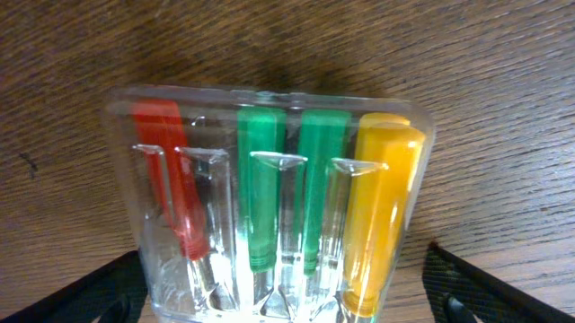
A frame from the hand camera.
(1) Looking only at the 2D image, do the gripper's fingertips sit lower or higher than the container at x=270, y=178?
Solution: lower
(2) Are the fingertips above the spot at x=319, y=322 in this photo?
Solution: yes
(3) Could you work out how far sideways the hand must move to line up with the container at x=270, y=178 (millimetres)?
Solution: left 3 mm
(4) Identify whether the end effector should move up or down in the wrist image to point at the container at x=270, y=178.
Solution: up
